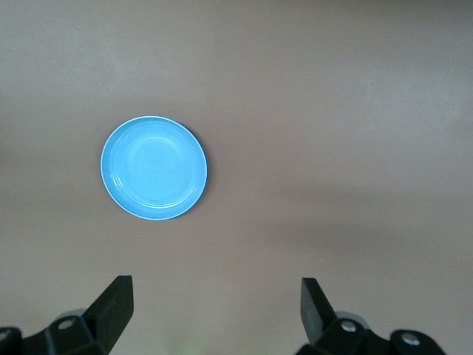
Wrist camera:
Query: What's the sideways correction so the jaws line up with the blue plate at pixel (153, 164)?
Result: Left: 14.9 cm.
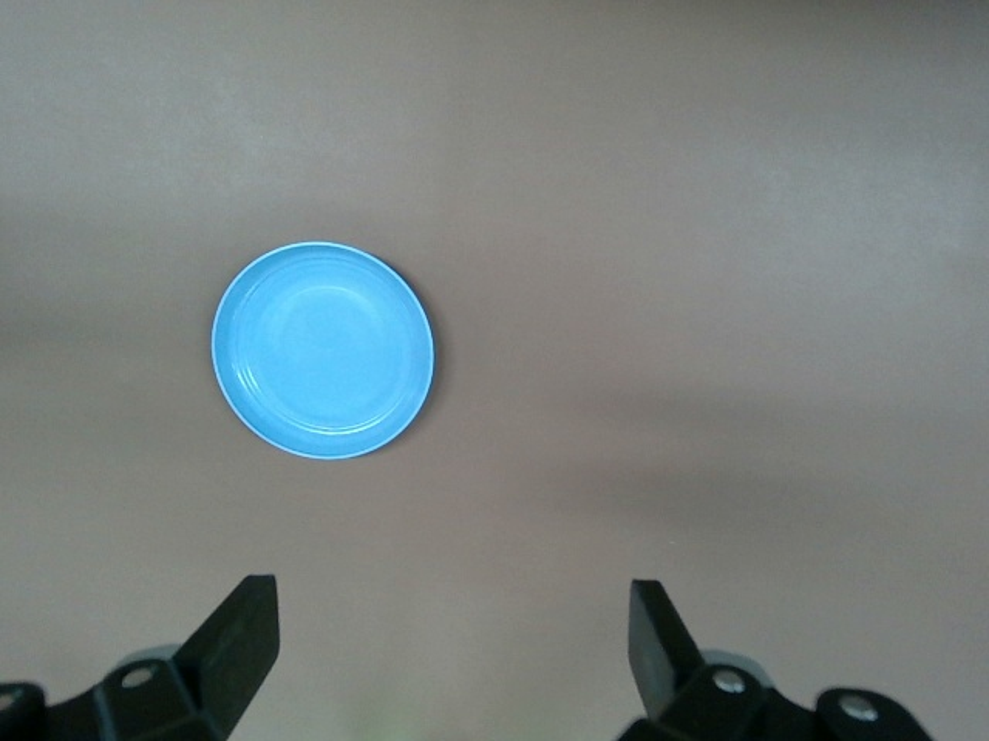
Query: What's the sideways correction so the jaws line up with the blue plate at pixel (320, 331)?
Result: Left: 14.9 cm.
